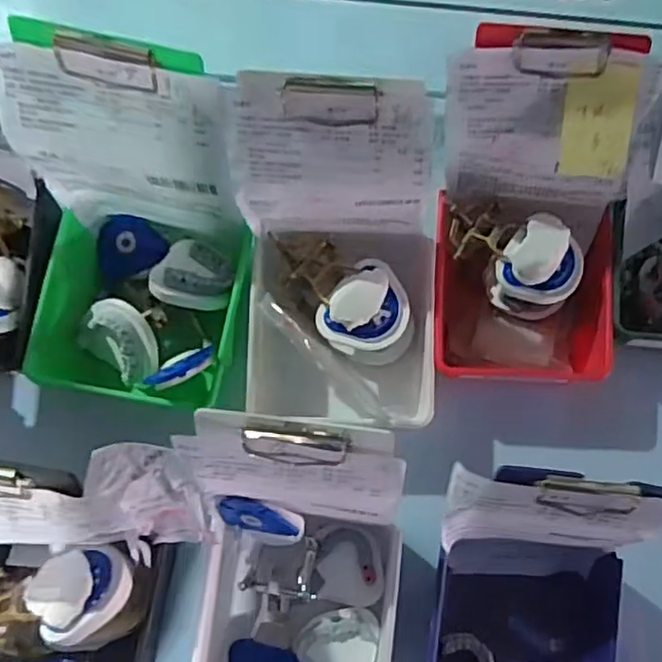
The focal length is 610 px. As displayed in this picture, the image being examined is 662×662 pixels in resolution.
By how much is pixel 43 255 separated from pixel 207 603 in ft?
1.04

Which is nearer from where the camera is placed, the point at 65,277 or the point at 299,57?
the point at 65,277

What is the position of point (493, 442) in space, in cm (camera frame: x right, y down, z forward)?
(15.3, 10.5, 54.8)

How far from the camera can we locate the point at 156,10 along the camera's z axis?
2.550 ft

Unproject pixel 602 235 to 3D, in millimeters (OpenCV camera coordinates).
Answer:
(243, -83, 534)

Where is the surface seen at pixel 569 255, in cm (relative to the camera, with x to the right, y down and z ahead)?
(20.2, -6.2, 50.7)

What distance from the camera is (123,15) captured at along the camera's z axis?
30.89 inches

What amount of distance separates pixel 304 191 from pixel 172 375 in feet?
0.57

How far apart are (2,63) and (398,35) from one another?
1.433 ft

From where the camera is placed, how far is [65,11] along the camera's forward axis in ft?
2.55

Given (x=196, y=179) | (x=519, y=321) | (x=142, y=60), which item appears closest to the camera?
(x=142, y=60)

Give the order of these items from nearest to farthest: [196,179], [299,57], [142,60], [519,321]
[142,60] → [196,179] → [519,321] → [299,57]

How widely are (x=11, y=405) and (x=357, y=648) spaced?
0.37 meters

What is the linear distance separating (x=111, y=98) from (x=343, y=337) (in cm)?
22.5

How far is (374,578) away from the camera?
1.658 feet

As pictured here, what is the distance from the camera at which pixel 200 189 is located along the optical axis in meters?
0.52

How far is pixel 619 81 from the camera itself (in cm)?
44.2

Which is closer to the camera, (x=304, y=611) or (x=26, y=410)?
(x=304, y=611)

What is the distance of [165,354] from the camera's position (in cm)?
60.3

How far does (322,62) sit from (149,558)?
59.0cm

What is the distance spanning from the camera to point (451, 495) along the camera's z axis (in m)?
0.39

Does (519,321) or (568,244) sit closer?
(568,244)

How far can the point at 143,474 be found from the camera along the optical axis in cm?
44.0
